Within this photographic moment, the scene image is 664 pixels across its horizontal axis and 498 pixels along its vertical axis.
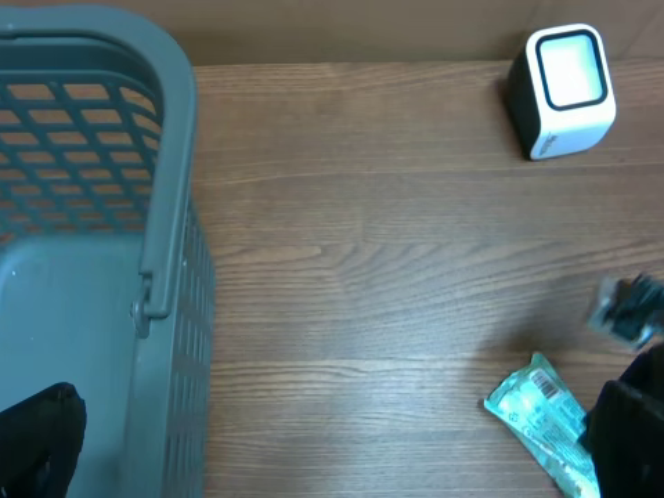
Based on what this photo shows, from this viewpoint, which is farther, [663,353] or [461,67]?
[461,67]

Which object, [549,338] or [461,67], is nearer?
[549,338]

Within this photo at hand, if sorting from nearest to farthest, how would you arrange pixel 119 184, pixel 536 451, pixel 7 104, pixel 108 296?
pixel 7 104 → pixel 119 184 → pixel 536 451 → pixel 108 296

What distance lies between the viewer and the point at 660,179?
1.750 ft

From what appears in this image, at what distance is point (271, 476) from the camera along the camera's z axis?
0.418m

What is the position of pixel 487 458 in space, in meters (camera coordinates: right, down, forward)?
(0.148, 0.200, 0.428)

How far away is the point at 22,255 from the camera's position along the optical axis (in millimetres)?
474

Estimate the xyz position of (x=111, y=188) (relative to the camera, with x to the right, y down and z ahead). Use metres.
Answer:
(-0.214, -0.058, 0.430)

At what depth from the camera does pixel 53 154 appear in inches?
13.24

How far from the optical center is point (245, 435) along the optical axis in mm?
429

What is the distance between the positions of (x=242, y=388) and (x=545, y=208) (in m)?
0.388

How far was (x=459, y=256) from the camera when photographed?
19.51 inches

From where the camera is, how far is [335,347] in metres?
0.459

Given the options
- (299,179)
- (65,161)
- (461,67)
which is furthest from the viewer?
(461,67)

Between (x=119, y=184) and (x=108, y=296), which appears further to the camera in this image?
(x=108, y=296)

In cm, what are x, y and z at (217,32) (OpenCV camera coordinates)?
(-14.3, -27.0, 55.7)

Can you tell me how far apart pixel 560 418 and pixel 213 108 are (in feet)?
1.662

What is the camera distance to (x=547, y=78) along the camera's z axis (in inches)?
19.19

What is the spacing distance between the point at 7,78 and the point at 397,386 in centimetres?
39.6

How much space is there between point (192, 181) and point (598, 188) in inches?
18.60

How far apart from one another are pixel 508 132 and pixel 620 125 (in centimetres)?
14.2

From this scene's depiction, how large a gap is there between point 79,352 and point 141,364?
0.319 m

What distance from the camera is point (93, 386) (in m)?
0.435
